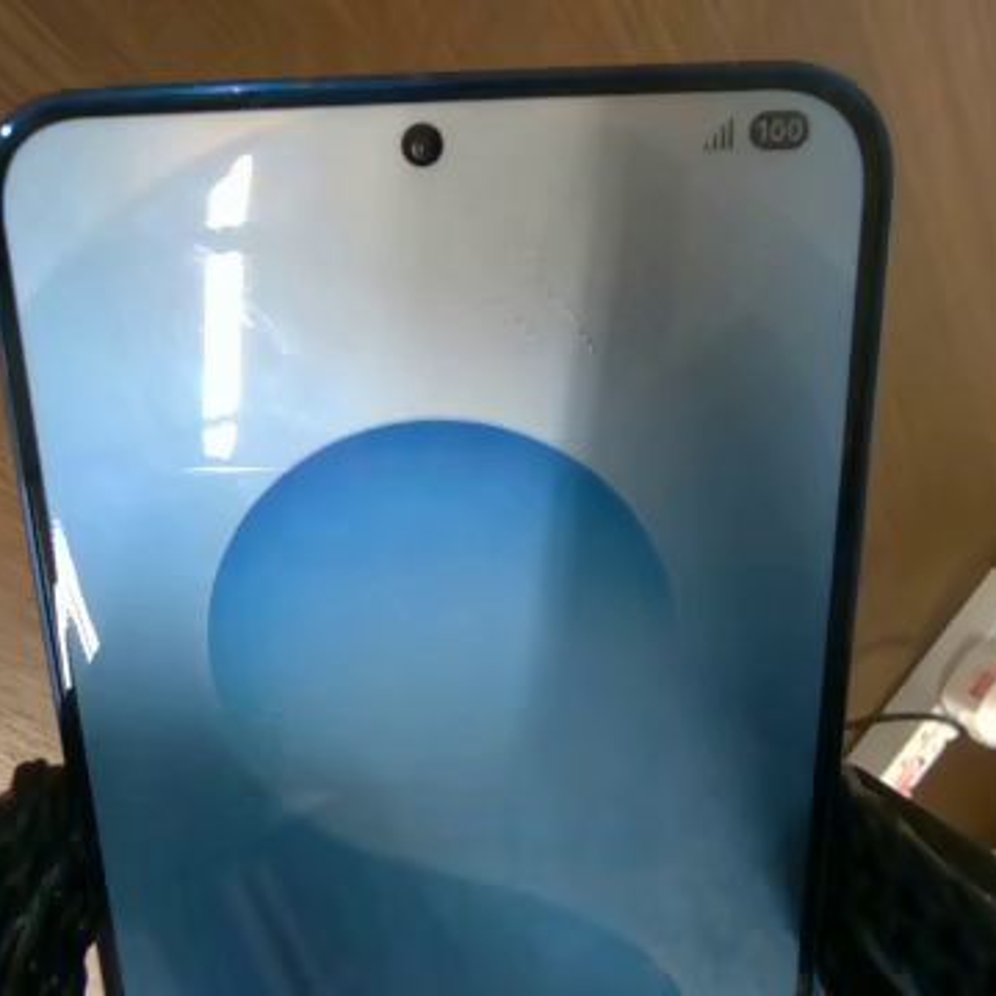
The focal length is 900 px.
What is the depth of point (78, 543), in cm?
8.3
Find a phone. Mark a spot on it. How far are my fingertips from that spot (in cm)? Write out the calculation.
Where the fingertips would meet: at (452, 818), depth ≈ 9.5 cm
Phone: at (438, 322), depth ≈ 7.8 cm
Ahead = object depth − fingertip depth = 7.8 − 9.5 = -1.7 cm
Right of the fingertips ≈ -0.1 cm
Down from the fingertips ≈ -4.9 cm
Total distance = √(ahead² + right² + down²) = √((-1.7)² + (-0.1)² + (-4.9)²) = 5.2 cm
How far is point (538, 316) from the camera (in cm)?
7.8
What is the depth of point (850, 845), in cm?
8.5
